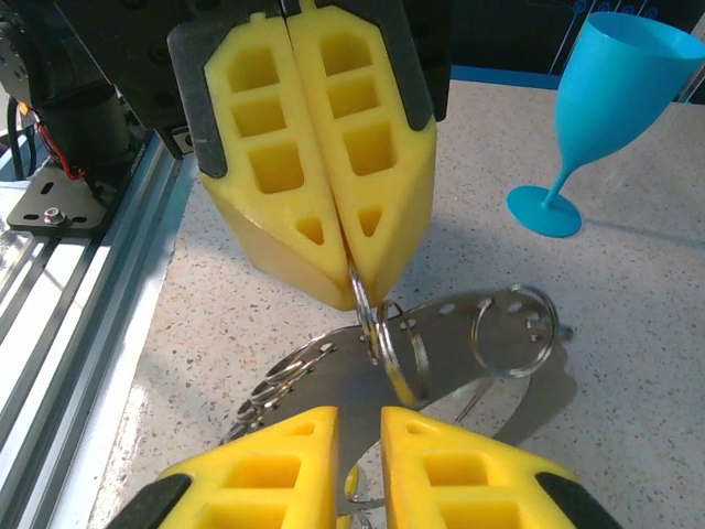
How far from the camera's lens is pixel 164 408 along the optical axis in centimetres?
25.4

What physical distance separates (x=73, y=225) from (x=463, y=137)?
1.322 ft

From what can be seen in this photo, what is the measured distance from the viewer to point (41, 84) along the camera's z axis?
0.966 feet

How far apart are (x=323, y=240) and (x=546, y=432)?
0.821 feet

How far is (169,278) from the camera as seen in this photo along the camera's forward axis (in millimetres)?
318

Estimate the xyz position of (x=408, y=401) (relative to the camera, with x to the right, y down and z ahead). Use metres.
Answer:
(0.014, 0.035, 0.115)

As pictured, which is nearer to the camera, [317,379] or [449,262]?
[317,379]

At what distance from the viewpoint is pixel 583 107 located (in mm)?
320

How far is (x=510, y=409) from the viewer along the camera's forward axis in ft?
0.923

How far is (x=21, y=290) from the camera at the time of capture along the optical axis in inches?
11.61

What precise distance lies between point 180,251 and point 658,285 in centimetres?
40.4

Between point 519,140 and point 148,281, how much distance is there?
43.1 centimetres

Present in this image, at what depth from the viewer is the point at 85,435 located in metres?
0.240

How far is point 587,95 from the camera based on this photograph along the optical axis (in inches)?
12.31

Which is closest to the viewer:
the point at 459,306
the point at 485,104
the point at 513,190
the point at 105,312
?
the point at 459,306

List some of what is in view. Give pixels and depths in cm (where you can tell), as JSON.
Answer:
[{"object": "table", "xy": [639, 441], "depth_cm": 27.6}, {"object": "silvery ring", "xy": [380, 331]}, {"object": "keyring", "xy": [320, 380]}]

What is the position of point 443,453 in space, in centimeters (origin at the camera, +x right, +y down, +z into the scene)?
(1.5, 3.0, 7.1)

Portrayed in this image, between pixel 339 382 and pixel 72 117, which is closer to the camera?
pixel 339 382
